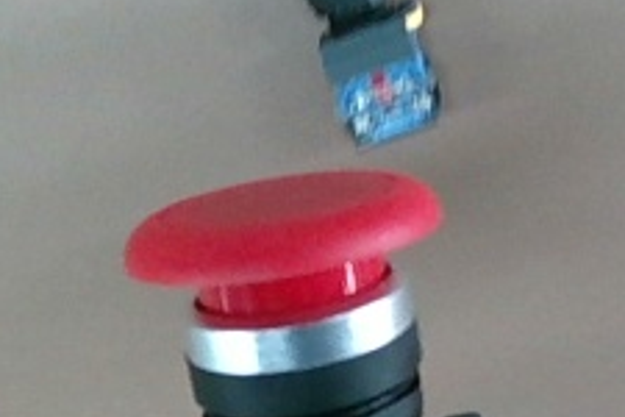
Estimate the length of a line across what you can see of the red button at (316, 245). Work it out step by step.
Physical size ≈ 3.7 cm
Endpoints: (134, 276), (438, 225)
Size in the image = √((438 − 134)² + (276 − 225)²) = 308 px
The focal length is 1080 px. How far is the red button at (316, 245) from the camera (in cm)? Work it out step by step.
Distance = focal length × physical size / size in the image = 1080 × 3.7 / 308 = 13.0 cm
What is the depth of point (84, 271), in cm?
42.7
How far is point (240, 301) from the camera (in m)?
0.13
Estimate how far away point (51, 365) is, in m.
0.44
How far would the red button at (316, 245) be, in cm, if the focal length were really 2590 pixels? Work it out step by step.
Distance = focal length × physical size / size in the image = 2590 × 3.7 / 308 = 31.1 cm
